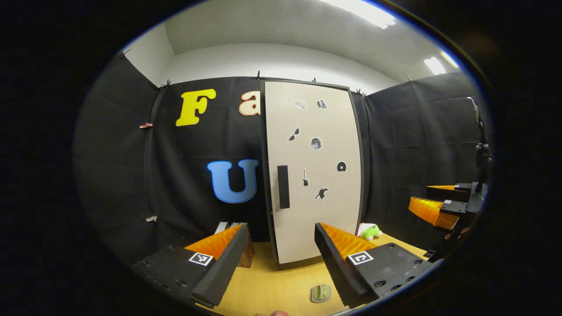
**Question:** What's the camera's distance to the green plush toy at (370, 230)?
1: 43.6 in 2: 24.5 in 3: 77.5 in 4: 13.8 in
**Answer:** 2

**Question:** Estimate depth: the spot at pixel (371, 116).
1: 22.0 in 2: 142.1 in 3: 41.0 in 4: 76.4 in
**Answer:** 3

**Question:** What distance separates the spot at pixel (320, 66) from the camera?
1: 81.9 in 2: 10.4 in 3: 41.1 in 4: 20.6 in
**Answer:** 3

